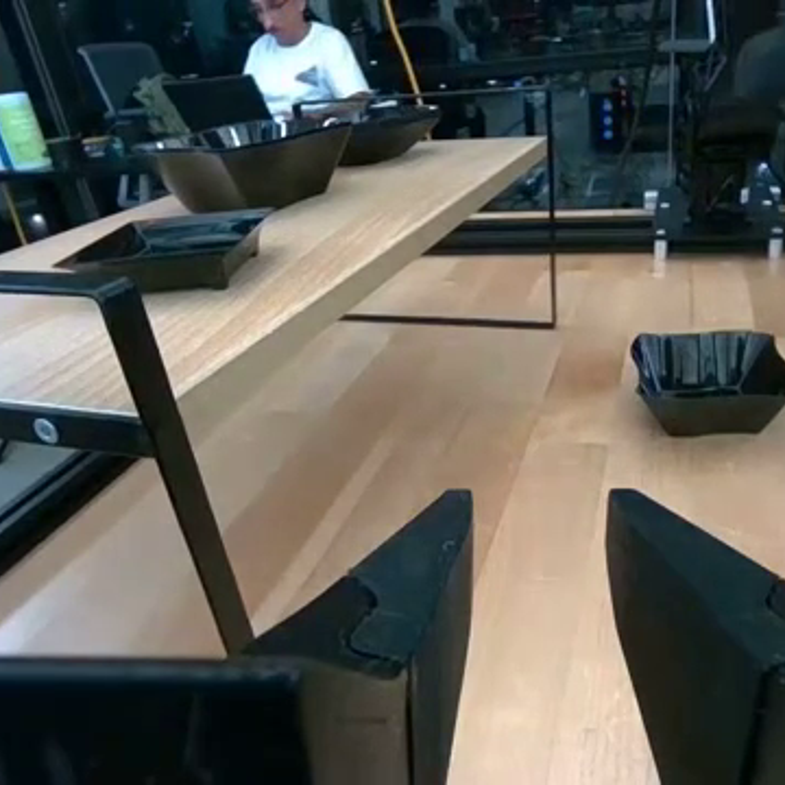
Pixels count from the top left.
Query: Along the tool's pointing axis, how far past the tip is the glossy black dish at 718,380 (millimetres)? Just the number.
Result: 299
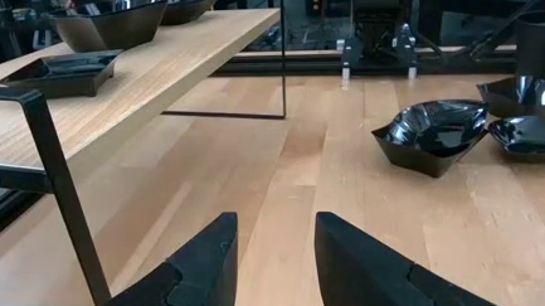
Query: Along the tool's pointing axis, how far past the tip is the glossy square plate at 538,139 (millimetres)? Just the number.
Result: 288
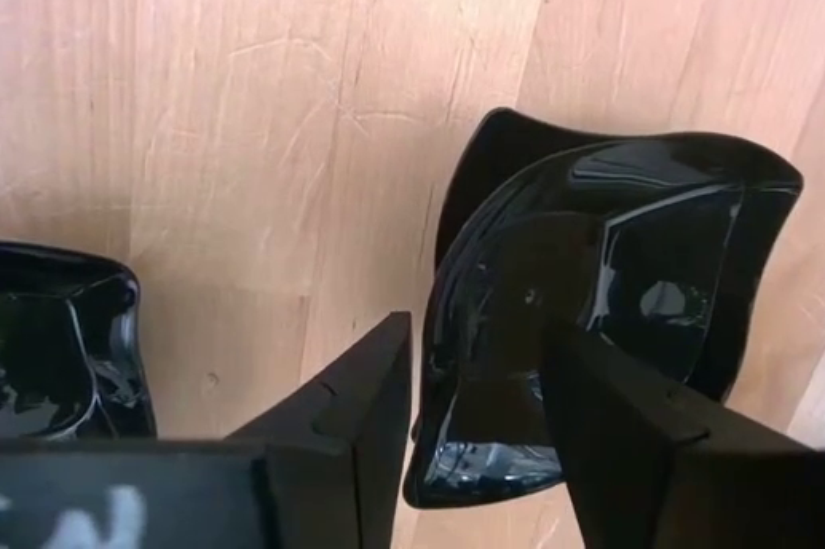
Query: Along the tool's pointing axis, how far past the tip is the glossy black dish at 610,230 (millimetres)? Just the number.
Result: 23
